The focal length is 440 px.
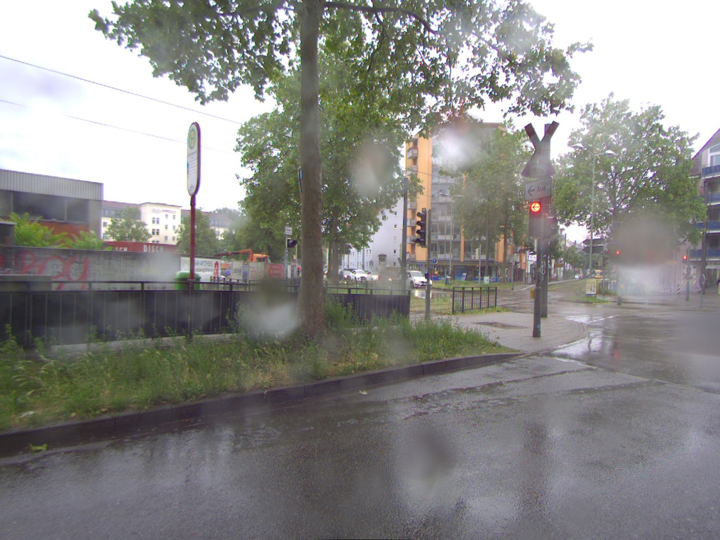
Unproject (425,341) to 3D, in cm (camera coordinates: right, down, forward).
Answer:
(118, 123, 791)

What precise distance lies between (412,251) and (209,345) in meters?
67.3

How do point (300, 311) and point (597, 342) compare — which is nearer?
point (300, 311)

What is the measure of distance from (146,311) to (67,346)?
1107 millimetres

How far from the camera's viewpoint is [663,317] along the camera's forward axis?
1404 centimetres

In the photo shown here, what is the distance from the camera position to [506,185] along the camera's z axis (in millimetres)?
10799

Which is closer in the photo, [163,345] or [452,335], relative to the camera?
[163,345]

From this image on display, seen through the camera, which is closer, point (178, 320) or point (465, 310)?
point (178, 320)

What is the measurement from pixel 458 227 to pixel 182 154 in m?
62.0

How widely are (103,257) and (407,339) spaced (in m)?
13.7

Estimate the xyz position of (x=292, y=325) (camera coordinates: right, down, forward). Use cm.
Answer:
(-103, 82, 682)

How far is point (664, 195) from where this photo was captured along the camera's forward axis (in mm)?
36889

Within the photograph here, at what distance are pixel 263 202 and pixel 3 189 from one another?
41.5 ft

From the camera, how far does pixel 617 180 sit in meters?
36.9

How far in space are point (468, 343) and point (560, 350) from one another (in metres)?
1.74

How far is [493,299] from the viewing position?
19534 mm

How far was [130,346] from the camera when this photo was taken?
543 centimetres

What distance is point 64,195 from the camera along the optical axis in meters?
20.2

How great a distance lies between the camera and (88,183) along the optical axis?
2074cm

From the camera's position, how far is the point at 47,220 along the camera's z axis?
775 inches

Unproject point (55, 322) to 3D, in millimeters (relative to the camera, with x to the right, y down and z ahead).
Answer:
(-4176, 699, 6139)

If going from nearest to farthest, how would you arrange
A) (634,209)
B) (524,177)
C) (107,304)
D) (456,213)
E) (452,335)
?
(107,304)
(452,335)
(524,177)
(634,209)
(456,213)

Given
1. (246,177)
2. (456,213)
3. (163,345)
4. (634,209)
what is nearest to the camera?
(163,345)
